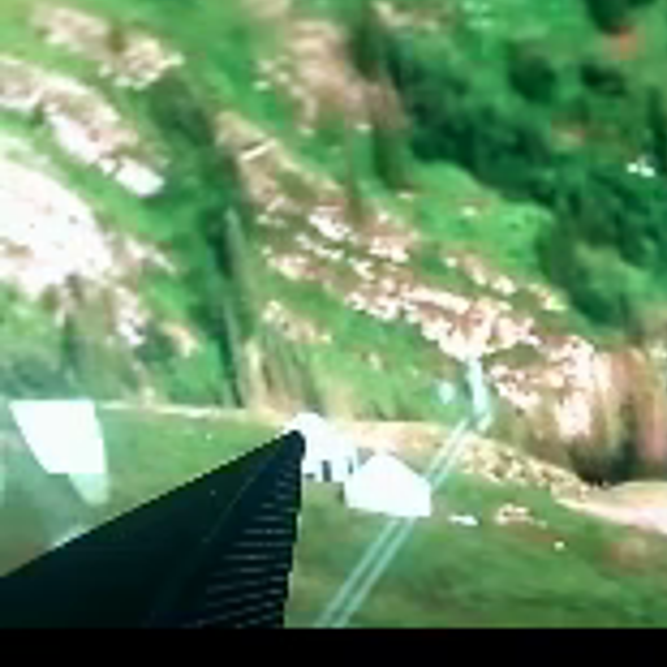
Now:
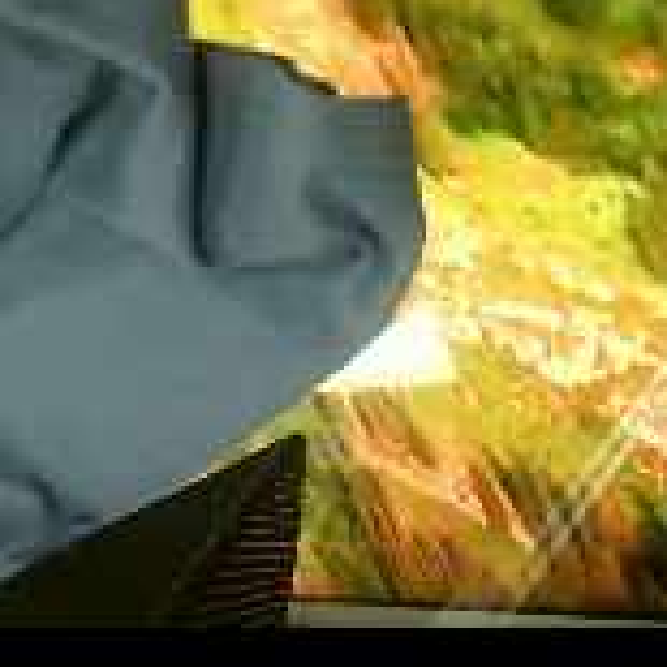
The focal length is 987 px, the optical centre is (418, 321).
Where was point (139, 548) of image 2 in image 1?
on the gripper
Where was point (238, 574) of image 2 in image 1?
on the gripper
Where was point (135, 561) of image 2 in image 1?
on the gripper
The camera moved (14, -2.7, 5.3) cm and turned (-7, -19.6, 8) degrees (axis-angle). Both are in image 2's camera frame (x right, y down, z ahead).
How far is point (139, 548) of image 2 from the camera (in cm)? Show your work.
In image 1: it moves with the camera, so can't triangulate
Depth ≈ 11.7 cm
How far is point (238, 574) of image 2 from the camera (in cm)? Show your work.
In image 1: it moves with the camera, so can't triangulate
Depth ≈ 13.6 cm
